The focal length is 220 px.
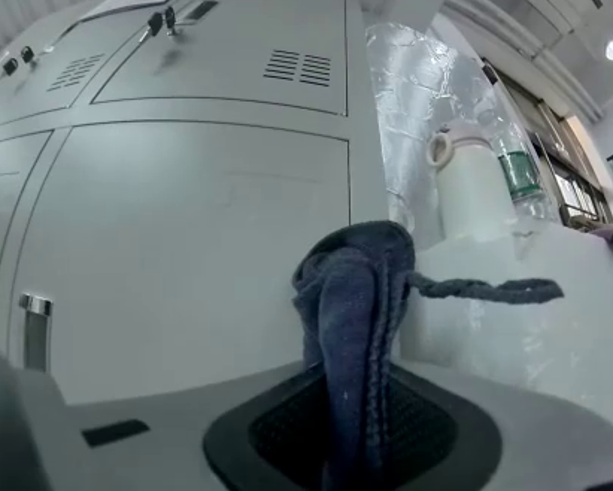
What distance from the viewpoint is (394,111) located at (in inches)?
11.56

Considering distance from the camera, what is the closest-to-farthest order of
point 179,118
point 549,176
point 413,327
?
point 413,327 < point 179,118 < point 549,176

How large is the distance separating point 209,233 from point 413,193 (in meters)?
0.19

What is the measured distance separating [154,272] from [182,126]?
0.12 m

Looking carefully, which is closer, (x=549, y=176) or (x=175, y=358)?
(x=175, y=358)

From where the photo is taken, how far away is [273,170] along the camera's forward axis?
164 millimetres

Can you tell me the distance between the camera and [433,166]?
0.19 m

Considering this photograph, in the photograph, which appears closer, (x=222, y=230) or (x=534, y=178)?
(x=222, y=230)

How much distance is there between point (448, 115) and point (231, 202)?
38.8cm

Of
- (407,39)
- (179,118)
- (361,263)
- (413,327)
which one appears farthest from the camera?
(407,39)

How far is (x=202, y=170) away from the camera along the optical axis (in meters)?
0.16

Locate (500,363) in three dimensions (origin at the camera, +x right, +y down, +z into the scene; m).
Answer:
(0.109, 0.071, 0.091)

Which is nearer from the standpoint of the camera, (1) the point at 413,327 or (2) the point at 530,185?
(1) the point at 413,327

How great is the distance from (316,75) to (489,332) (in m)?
0.28

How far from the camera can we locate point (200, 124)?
0.17 m

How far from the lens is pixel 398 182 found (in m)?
0.22

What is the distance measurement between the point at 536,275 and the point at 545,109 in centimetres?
540.9

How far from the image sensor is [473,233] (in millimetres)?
128

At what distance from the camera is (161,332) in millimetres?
122

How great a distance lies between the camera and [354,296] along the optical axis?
0.09m

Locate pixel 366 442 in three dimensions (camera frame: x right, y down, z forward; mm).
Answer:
(21, 82, 73)

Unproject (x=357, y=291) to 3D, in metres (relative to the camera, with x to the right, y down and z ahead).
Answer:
(0.020, 0.019, 0.088)

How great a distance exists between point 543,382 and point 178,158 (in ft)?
0.93
